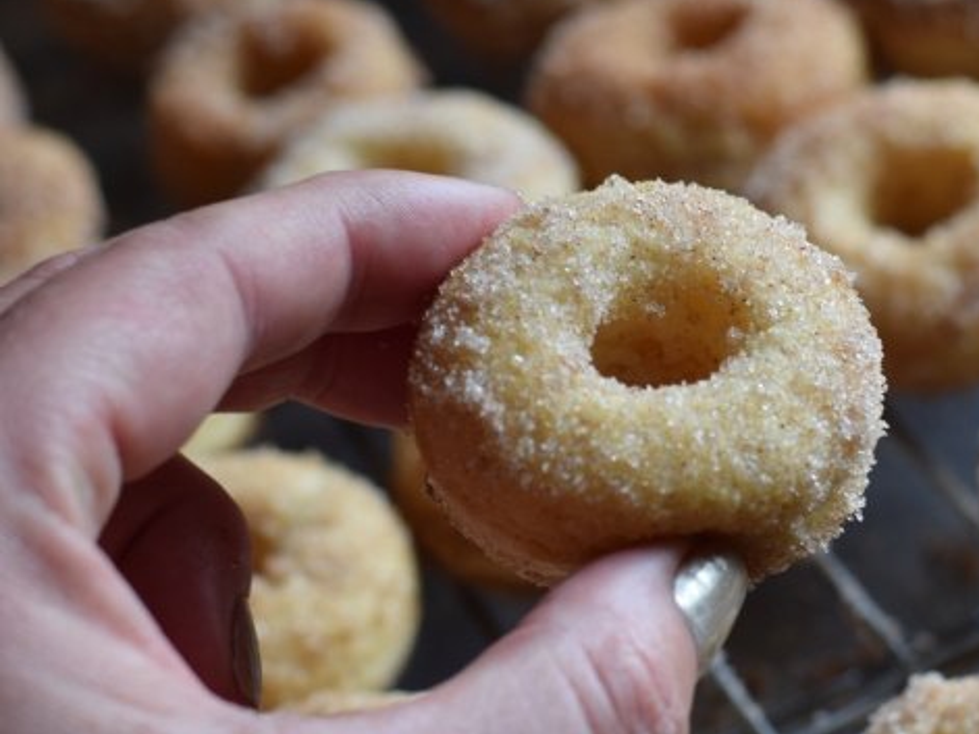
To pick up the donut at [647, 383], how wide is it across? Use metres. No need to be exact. 0.05 metres
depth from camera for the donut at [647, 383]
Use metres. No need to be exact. 0.30 metres
